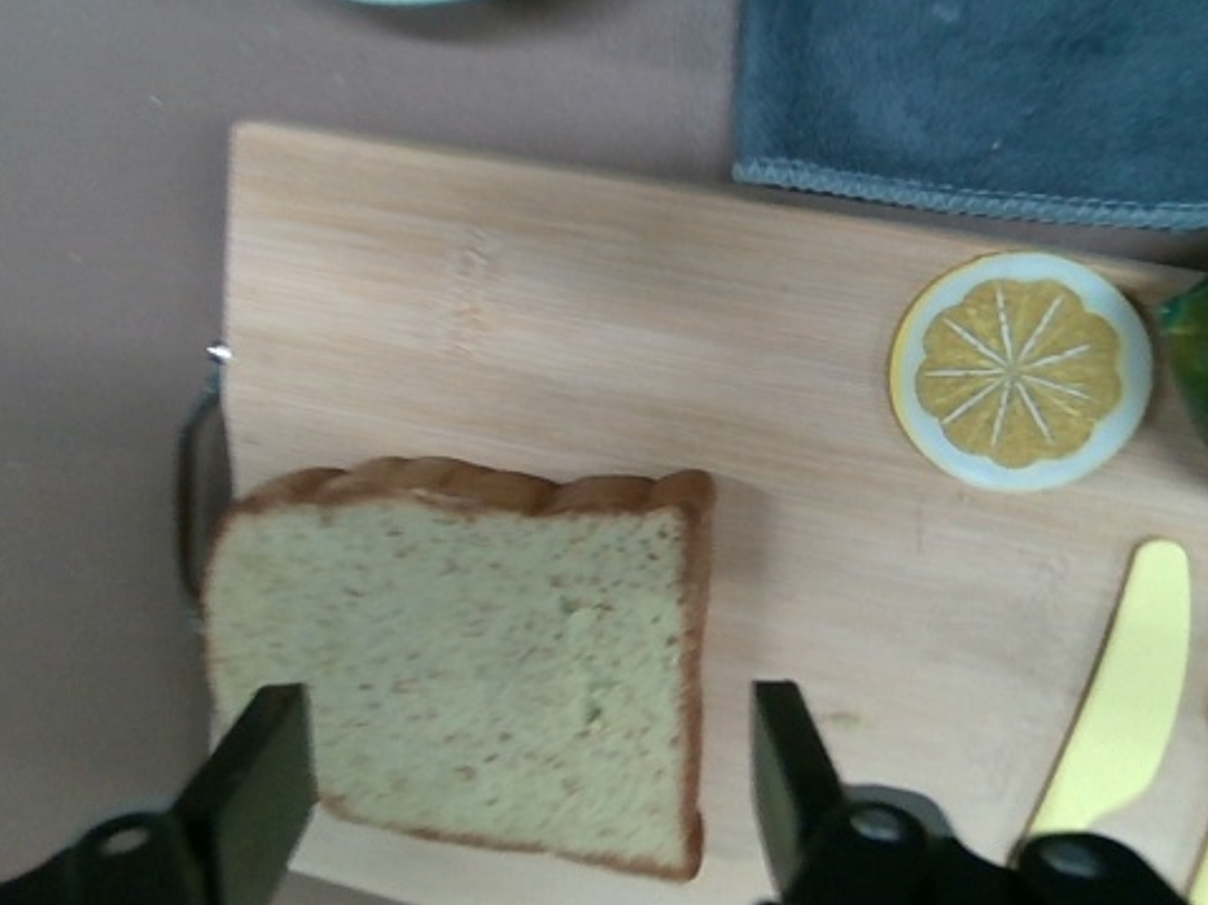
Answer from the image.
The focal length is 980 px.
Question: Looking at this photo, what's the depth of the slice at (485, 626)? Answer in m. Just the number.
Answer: 0.26

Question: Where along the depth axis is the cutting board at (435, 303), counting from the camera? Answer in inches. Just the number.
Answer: 10

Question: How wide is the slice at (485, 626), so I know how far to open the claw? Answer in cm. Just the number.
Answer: 14

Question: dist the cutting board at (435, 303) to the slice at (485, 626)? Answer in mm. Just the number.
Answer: 87

